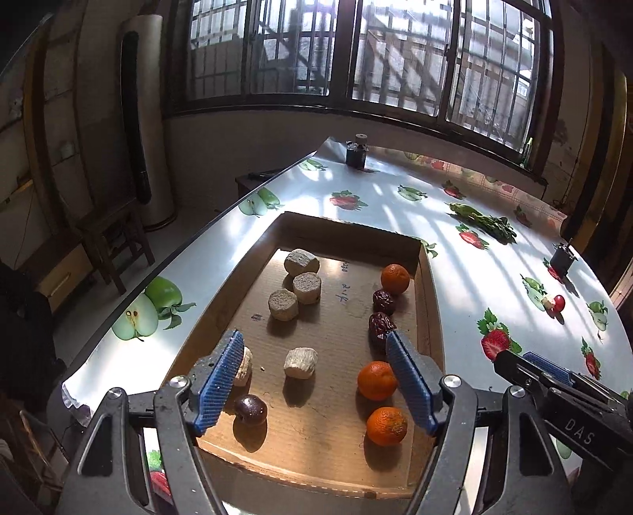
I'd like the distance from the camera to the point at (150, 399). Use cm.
6.4

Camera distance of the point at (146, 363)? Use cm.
17.5

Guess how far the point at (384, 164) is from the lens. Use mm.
662

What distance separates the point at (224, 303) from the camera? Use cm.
22.3

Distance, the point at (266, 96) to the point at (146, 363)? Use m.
1.635

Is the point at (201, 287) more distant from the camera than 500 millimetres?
No.

